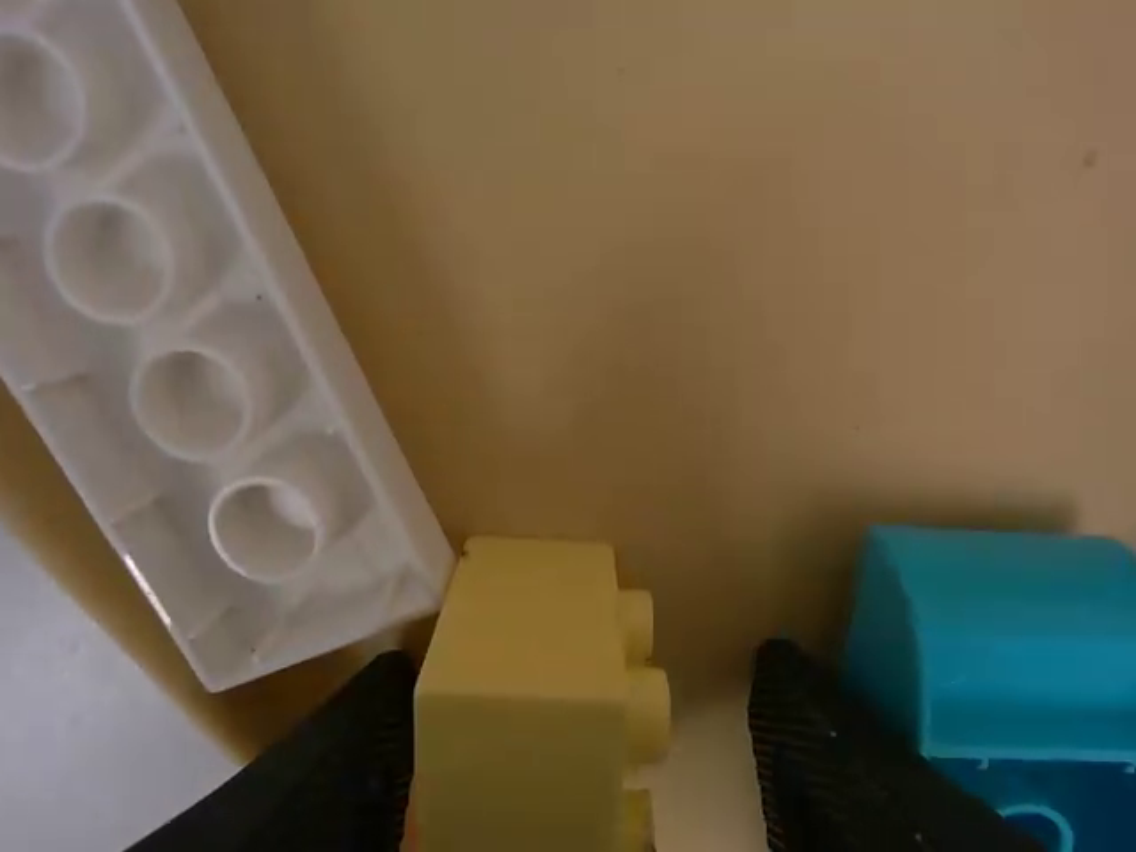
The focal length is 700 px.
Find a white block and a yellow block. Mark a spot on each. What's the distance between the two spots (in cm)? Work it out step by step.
White block: at (192, 402), depth ≈ 7.6 cm
Yellow block: at (519, 694), depth ≈ 6.1 cm
Gap across the image ≈ 4.6 cm
Depth gap = 7.6 - 6.1 = 1.5 cm
Straight-line distance = √(gap across the image² + depth gap²) = √(4.6² + 1.5²) = 4.8 cm
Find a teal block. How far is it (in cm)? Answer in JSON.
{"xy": [1012, 622], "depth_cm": 7.5}
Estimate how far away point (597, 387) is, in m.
0.087
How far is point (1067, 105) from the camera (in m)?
0.078
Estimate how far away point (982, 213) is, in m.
0.081
